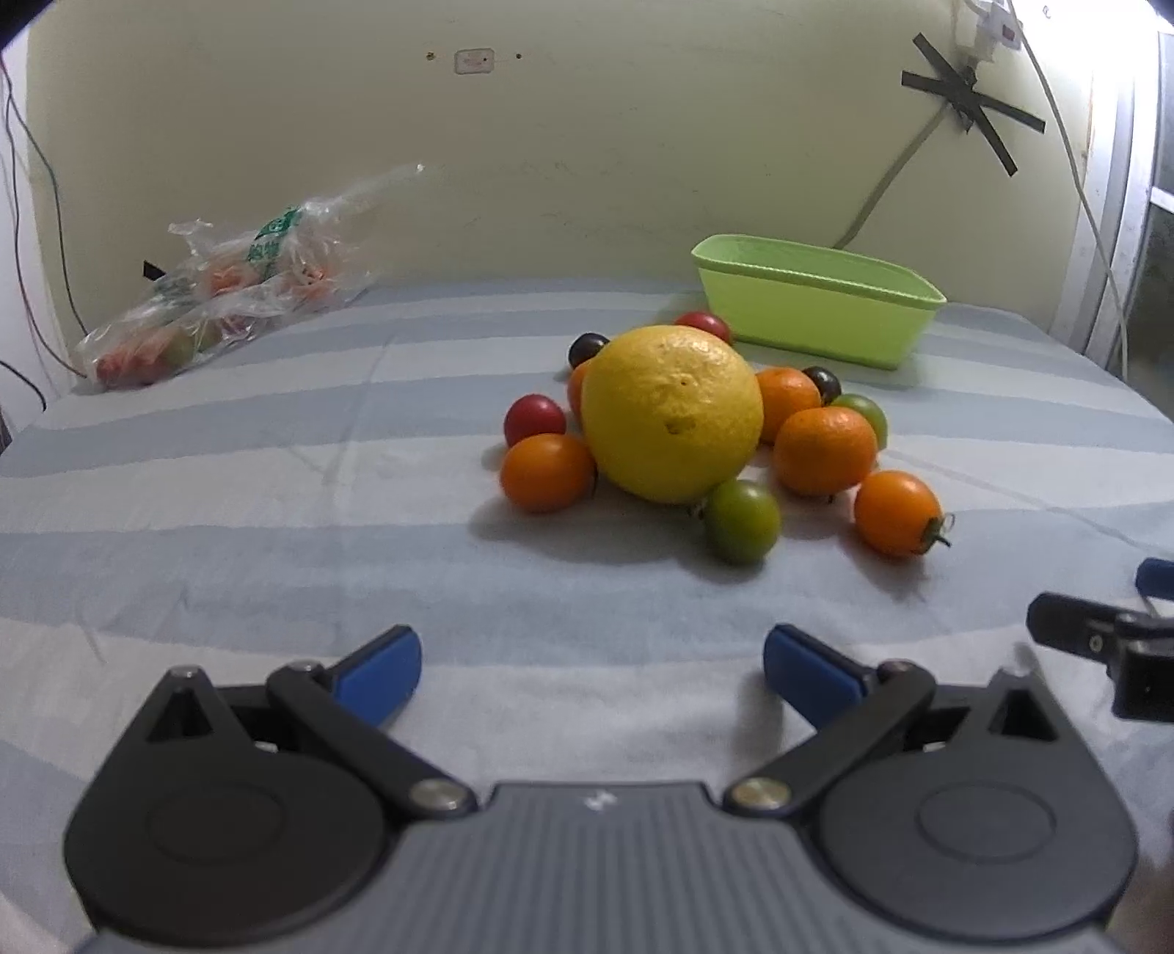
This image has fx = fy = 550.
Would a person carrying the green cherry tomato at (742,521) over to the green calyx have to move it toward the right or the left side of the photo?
Right
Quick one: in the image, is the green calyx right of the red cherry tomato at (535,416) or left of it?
Right
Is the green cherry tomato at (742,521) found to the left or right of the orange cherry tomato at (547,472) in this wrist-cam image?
Right
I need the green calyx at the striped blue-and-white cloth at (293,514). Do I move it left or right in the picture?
Left
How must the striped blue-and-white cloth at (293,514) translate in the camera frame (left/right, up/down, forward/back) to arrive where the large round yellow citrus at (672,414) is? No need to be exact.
0.15 meters to the right, 0.03 meters up and 0.03 meters back
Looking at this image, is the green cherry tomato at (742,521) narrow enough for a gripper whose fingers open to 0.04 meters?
Yep
